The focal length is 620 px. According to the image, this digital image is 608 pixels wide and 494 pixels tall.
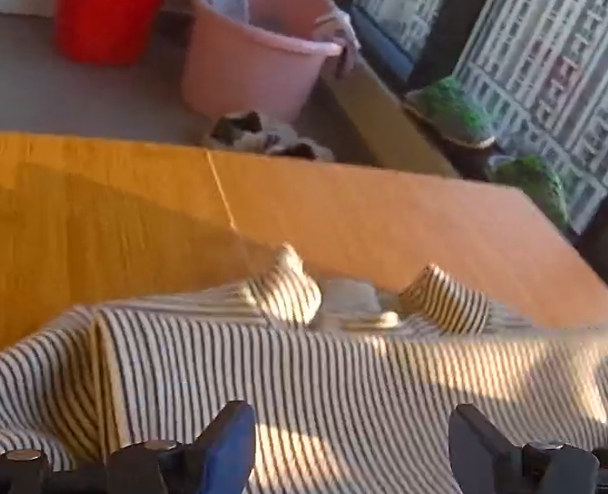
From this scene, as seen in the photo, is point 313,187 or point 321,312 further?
point 313,187

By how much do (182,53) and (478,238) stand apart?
155.7 cm

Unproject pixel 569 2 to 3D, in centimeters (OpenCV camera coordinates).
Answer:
(52.6, -49.7, 110.9)

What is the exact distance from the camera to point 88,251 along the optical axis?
11.07 inches

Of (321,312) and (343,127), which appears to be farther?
(343,127)

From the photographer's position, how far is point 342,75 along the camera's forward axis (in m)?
1.542

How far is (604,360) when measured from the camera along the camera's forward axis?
0.895 ft

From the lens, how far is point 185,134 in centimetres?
144.4

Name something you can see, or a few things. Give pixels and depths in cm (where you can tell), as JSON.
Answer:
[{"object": "pink tub", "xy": [262, 49], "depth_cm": 140.9}, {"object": "striped shirt", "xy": [346, 409]}]

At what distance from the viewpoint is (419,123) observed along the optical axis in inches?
55.16

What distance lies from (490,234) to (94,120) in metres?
1.170

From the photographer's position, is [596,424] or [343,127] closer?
[596,424]

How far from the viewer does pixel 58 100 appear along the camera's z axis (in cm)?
139.6

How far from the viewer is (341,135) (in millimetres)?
1594

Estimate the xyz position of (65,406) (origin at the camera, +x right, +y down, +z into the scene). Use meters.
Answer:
(-0.074, 0.049, 0.179)

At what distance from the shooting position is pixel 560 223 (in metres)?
1.053

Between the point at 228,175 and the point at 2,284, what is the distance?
0.532 ft

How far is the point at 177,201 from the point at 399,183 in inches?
6.74
